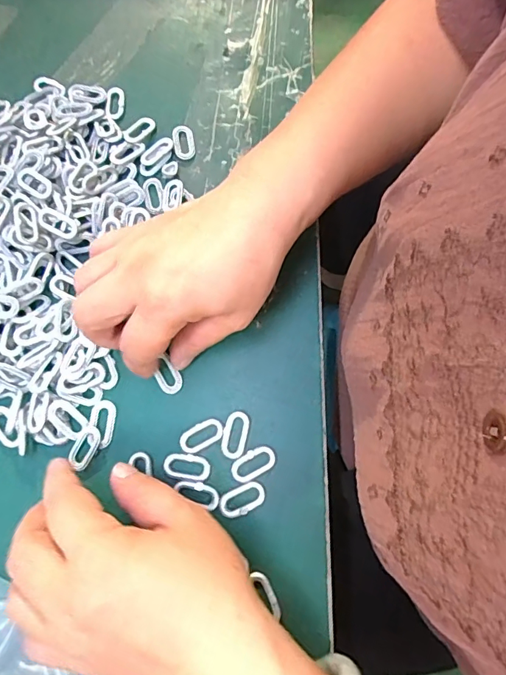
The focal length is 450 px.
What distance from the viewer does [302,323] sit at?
0.940ft

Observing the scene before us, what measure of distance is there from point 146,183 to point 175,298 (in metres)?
0.134

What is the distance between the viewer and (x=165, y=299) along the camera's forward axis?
8.42 inches

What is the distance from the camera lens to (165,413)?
283mm

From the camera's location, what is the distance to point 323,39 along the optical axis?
1.154 m

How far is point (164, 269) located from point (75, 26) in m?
0.261

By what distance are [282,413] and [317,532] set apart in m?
0.066

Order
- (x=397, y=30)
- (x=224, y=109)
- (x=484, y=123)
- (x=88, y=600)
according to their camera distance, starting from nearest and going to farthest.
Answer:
(x=484, y=123) < (x=88, y=600) < (x=397, y=30) < (x=224, y=109)

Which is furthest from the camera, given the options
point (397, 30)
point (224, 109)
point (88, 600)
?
point (224, 109)

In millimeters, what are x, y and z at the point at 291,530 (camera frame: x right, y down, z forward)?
(22, 106, 266)

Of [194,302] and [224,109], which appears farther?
[224,109]

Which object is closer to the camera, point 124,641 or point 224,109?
point 124,641

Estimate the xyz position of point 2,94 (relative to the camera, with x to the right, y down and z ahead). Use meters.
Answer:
(-0.186, -0.180, 0.325)

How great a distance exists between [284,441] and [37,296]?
7.09 inches

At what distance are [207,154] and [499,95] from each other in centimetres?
20.3

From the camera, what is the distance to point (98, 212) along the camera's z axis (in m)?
0.293

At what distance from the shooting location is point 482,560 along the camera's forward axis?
153 mm

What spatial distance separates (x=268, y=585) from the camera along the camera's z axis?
0.859ft

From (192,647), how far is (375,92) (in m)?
0.270

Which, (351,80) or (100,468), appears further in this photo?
(100,468)

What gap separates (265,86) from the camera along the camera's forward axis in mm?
318

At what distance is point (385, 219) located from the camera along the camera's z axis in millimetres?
212

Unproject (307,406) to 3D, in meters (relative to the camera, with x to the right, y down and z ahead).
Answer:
(0.033, 0.040, 0.276)
